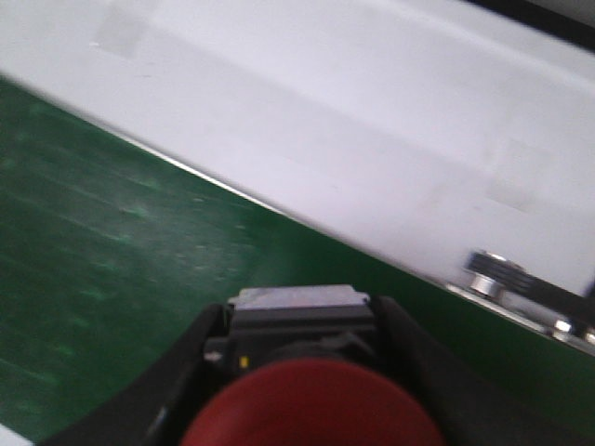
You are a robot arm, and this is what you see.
How far off is the spot at pixel (244,360) from whoever took this picture, in inches?
Its depth is about 3.2 in.

Quick one: the spot at pixel (211,433) nearer the lens than the spot at pixel (154,194)? (yes/no)
Yes.

Quick check: how far is the spot at pixel (211,433) from the spot at pixel (244,360), in inches?
Best guess: 0.8 in.

